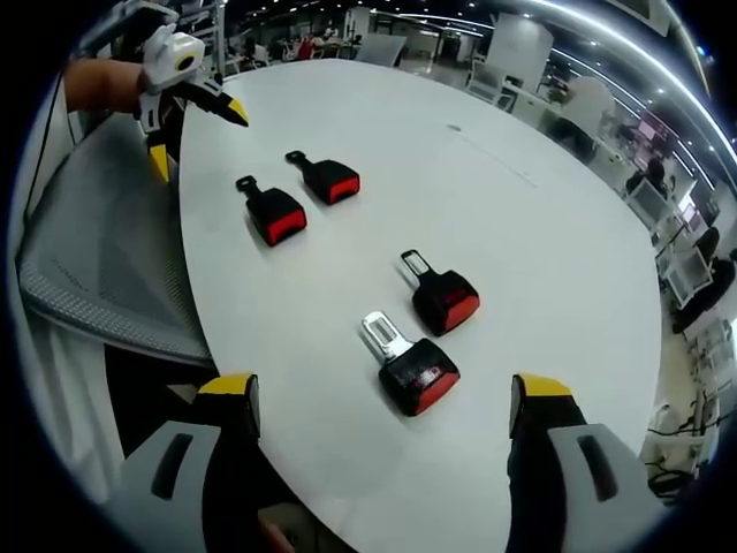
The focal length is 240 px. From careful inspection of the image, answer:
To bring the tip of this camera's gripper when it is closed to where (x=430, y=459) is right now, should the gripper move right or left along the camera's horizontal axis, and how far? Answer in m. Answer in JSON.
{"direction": "right", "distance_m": 0.041}

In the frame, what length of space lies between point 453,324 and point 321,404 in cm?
13.7

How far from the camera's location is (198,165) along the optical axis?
0.339 metres

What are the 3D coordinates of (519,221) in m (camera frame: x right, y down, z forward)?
(0.254, -0.097, 0.367)

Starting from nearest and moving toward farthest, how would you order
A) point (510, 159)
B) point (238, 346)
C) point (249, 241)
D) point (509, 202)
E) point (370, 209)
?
point (238, 346), point (249, 241), point (370, 209), point (509, 202), point (510, 159)

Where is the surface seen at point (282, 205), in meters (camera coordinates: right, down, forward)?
(-0.102, -0.079, 0.249)

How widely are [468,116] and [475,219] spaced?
0.505m

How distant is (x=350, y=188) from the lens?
12.23 inches

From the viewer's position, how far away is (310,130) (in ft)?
1.398

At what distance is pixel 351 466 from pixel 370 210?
0.291 meters

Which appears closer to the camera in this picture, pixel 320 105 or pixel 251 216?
pixel 251 216

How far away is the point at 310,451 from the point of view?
149 millimetres

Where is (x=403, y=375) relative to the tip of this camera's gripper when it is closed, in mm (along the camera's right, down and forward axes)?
(18, 13, 49)

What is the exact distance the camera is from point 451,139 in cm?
50.2

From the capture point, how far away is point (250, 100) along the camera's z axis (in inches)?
21.16

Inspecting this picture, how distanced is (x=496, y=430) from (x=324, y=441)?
0.501 ft

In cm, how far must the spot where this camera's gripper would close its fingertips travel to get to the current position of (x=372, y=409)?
6.8

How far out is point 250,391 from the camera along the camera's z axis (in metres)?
0.087

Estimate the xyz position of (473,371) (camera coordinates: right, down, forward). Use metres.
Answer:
(0.093, 0.089, 0.205)

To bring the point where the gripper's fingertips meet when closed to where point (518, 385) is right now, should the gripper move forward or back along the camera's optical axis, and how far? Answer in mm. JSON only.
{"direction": "back", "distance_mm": 34}

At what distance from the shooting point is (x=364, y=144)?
420mm

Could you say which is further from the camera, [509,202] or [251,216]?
[509,202]

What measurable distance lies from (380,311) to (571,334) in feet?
0.861

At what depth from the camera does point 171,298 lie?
0.200 m

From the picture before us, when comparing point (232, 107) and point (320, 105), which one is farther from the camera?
point (320, 105)

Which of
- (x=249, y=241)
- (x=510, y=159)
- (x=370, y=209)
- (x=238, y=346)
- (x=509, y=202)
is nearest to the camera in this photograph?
(x=238, y=346)

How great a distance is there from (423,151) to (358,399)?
17.83 inches
